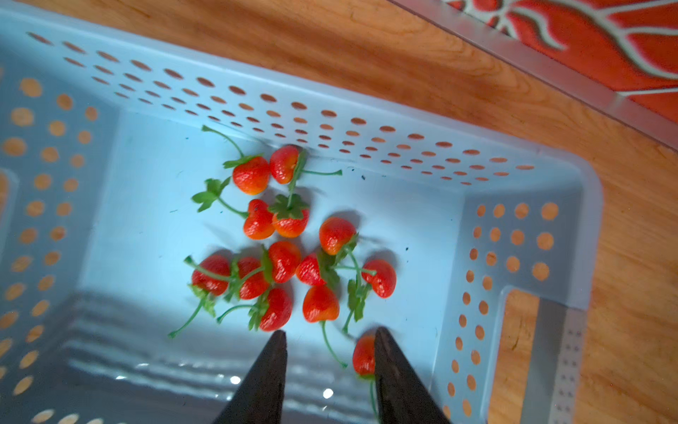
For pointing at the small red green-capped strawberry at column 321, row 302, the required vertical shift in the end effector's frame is down.
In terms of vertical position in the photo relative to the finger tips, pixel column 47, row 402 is further down.
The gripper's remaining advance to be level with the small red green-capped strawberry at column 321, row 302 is 5.1 cm.
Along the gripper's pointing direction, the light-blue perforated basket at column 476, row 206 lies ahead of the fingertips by 9.5 cm.
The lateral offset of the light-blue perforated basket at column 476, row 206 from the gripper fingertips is 10.5 cm to the right.
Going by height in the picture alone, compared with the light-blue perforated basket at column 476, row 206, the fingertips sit lower.
